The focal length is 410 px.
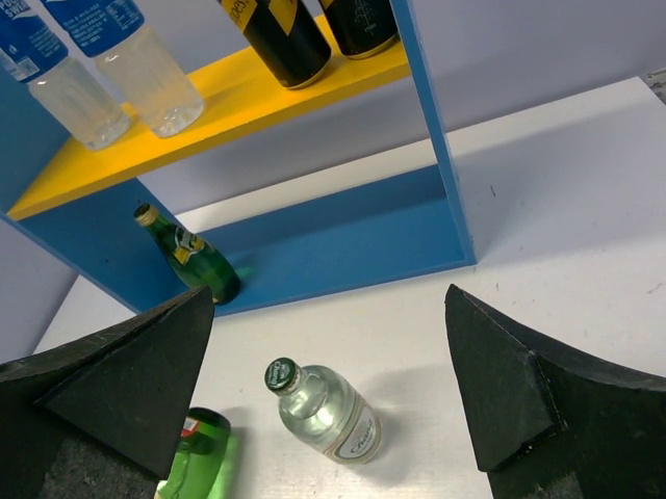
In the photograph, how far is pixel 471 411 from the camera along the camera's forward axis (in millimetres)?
117

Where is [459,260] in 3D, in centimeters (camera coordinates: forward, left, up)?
(50.8, -14.7, -1.6)

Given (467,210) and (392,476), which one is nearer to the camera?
(392,476)

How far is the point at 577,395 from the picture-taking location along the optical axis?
6.3cm

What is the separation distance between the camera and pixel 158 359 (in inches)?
4.24

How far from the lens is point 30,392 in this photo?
6.6cm

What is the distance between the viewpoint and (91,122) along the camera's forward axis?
46.8cm

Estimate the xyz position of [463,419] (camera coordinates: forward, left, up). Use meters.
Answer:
(0.400, -0.120, -0.170)

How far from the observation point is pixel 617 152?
531mm

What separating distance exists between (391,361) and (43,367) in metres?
0.423

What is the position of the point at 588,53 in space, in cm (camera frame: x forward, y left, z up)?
(59.2, -36.2, 28.4)

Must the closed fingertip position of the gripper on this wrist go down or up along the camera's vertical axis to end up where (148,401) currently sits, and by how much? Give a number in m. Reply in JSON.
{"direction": "down", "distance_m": 0.021}

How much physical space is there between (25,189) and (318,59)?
41.4 centimetres

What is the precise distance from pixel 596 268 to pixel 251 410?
0.432 meters

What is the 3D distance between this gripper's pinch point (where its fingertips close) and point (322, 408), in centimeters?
21.7

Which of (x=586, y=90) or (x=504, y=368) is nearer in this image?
(x=504, y=368)

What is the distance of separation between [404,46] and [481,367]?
277 mm

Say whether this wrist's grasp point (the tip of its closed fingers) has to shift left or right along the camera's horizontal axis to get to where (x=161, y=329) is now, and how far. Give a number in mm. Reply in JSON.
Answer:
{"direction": "left", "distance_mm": 43}

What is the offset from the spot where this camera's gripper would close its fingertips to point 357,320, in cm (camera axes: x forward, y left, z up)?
(37.3, -2.6, -7.5)

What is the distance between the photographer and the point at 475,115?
26.75 inches

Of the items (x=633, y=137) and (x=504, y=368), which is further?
(x=633, y=137)

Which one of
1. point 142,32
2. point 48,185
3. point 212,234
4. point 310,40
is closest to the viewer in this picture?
point 310,40

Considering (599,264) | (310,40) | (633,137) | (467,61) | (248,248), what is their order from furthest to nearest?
(248,248)
(467,61)
(633,137)
(599,264)
(310,40)

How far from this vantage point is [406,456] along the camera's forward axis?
0.398 metres

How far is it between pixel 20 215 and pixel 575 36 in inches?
30.21

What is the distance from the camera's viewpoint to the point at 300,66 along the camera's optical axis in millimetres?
347

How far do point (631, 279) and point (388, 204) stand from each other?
321 mm
